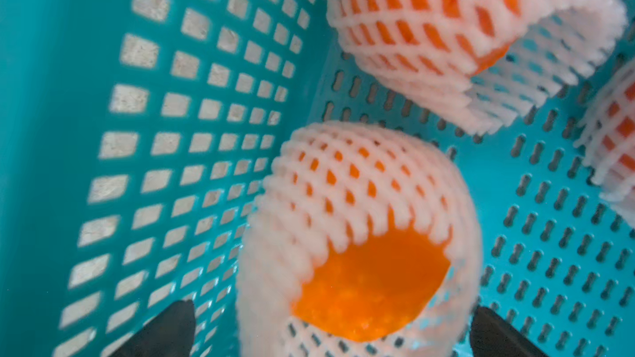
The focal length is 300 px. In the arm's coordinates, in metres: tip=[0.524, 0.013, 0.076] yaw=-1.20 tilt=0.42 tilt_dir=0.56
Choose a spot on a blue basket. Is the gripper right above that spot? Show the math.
Blue basket: pixel (151, 167)
Where the gripper would land: (345, 241)
Offset right in the image ≈ -0.049 m
Offset up in the image ≈ 0.045 m
Image right, in the arm's axes = (cos(yaw), sin(yaw)) = (cos(-1.20), sin(-1.20)) = (0.362, -0.932)
Image up, in the arm's axes = (-sin(yaw), cos(yaw)) = (0.932, 0.362)
Move = offset right × image right + offset up × image up = -0.049 × (0.362, -0.932) + 0.045 × (0.932, 0.362) = (0.024, 0.062) m
New position = tip + move = (0.524, 0.013) + (0.024, 0.062) = (0.548, 0.075) m
Length of the move = √(0.024² + 0.062²) = 0.066 m
Lined up (within 0.02 m)? 0.066 ≥ 0.02, so no
